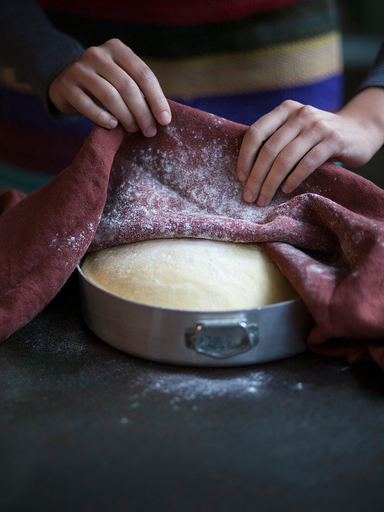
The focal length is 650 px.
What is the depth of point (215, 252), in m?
0.707
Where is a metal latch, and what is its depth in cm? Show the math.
Position in the image: (222, 337)
Edge pixels: (185, 339), (258, 335)
Size in pixels = √((258 − 185)² + (339 − 335)²) = 73 px
True size ≈ 7.2 cm
Depth = focal length × true size ÷ size in pixels = 650 × 7.2 ÷ 73 = 64.1 cm
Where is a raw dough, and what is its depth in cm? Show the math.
Position in the image: (190, 275)
Edge pixels: (81, 267), (293, 288)
Size in pixels = √((293 − 81)² + (288 − 267)²) = 213 px
True size ≈ 22.8 cm
Depth = focal length × true size ÷ size in pixels = 650 × 22.8 ÷ 213 = 69.6 cm
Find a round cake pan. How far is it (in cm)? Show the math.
Position in the image: (196, 331)
Edge pixels: (85, 320), (305, 341)
Size in pixels = √((305 − 85)² + (341 − 320)²) = 221 px
True size ≈ 22.4 cm
Depth = focal length × true size ÷ size in pixels = 650 × 22.4 ÷ 221 = 65.9 cm
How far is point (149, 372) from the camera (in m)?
0.668
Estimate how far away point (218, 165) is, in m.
0.783
